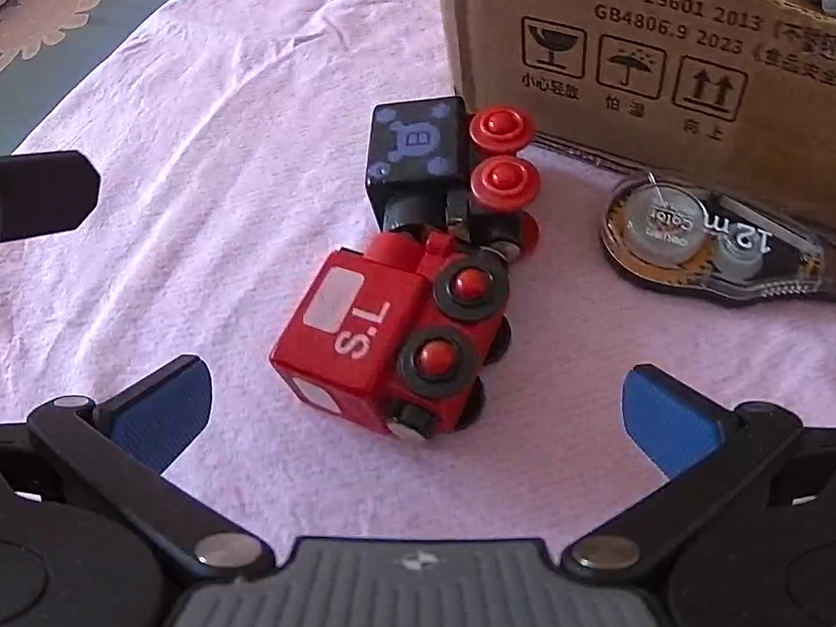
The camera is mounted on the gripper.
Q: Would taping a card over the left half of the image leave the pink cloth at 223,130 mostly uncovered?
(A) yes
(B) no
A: (B) no
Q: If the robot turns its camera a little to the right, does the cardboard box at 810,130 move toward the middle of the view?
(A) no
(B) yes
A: (B) yes
